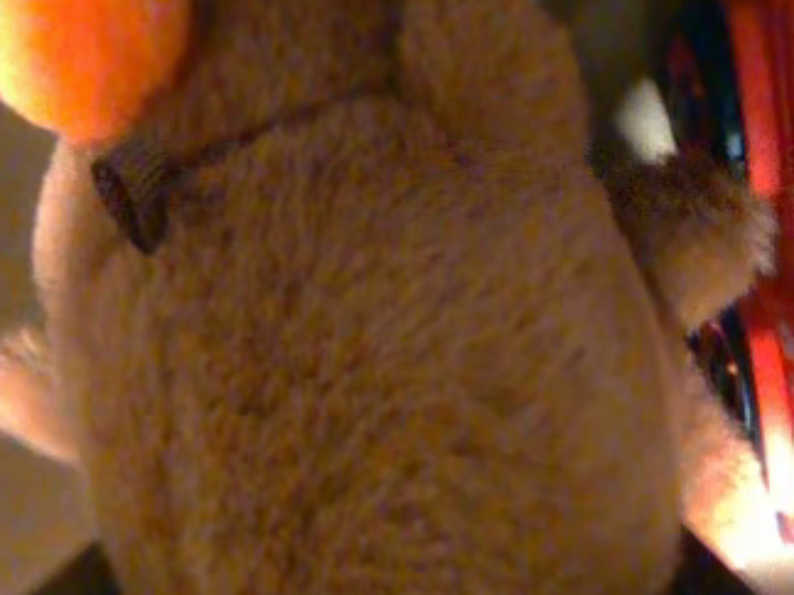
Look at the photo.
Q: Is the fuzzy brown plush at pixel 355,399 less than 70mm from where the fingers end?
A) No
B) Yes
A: B
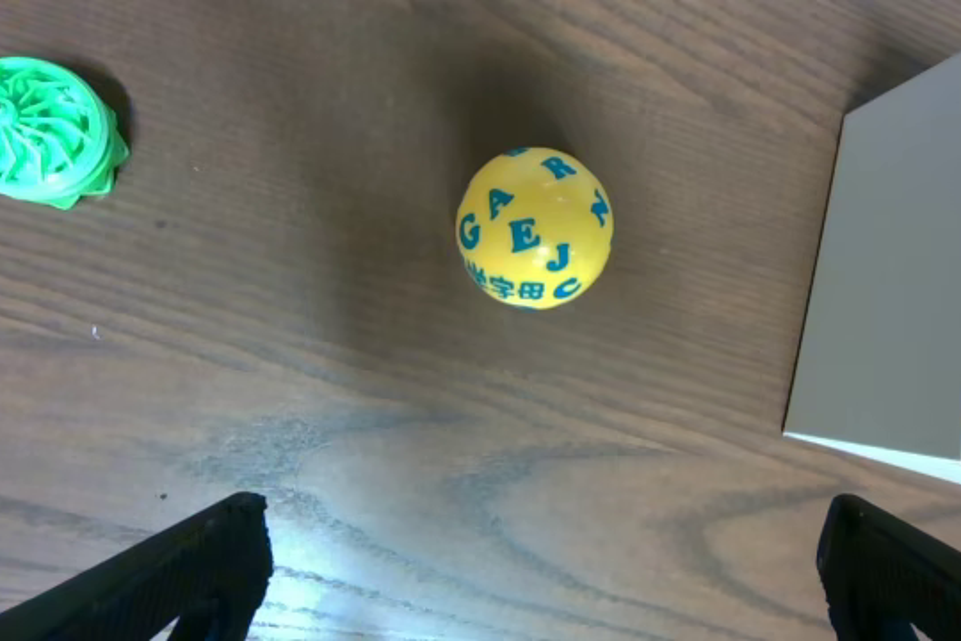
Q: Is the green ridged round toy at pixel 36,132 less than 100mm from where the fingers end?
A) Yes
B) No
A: B
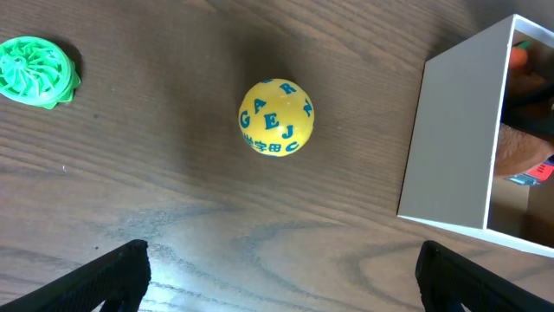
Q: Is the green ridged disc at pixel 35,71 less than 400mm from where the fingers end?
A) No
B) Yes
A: B
